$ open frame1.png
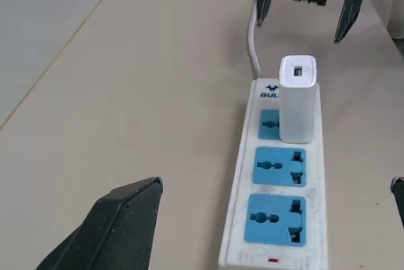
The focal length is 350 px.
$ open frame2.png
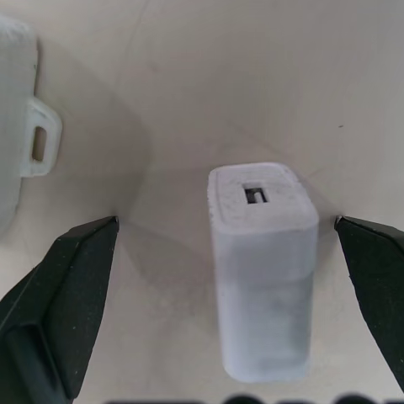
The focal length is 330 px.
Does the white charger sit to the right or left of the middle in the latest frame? Right.
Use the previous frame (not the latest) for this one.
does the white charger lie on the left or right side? Right.
